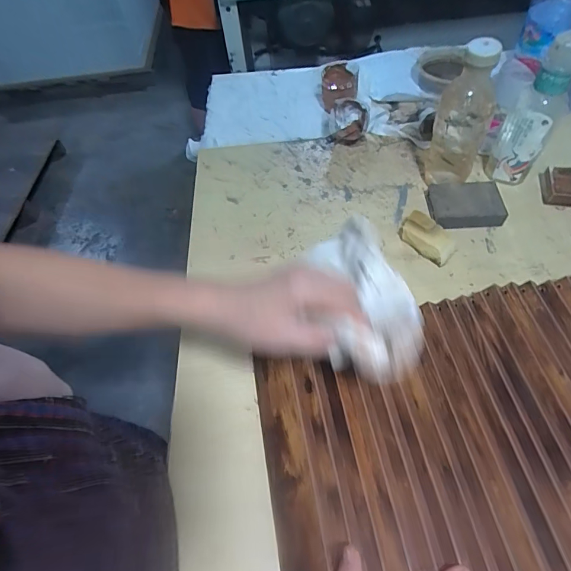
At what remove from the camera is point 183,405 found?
464 millimetres

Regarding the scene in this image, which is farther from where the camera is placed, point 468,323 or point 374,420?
point 468,323

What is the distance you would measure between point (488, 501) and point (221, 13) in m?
1.227

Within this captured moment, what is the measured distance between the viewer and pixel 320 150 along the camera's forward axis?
68.5 centimetres

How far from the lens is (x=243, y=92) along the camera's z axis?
0.778 metres

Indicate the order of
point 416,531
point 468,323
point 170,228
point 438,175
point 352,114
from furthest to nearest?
point 170,228 → point 352,114 → point 438,175 → point 468,323 → point 416,531

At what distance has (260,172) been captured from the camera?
66.7cm

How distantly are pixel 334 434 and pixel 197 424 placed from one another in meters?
0.165

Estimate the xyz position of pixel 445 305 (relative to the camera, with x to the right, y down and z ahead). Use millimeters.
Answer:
(191, 24, 465)

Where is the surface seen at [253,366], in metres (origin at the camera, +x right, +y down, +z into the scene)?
(-0.040, 0.102, 0.485)

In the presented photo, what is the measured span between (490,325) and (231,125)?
0.592m

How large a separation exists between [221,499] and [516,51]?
940 millimetres

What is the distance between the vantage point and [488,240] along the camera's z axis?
56.6 centimetres

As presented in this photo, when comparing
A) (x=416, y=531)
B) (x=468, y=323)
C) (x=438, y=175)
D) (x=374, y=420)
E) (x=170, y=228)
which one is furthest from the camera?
(x=170, y=228)

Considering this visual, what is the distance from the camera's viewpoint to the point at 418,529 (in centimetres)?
35.1

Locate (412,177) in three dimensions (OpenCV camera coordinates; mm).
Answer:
(208, -177, 636)

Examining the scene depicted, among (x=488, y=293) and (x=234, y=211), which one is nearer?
(x=488, y=293)

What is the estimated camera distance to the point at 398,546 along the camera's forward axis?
34.5cm

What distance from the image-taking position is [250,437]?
448 millimetres

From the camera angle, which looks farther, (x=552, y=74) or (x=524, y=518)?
(x=552, y=74)

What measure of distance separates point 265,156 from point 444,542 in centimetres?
59.5

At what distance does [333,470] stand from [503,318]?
10.27 inches

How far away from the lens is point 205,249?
0.606 meters
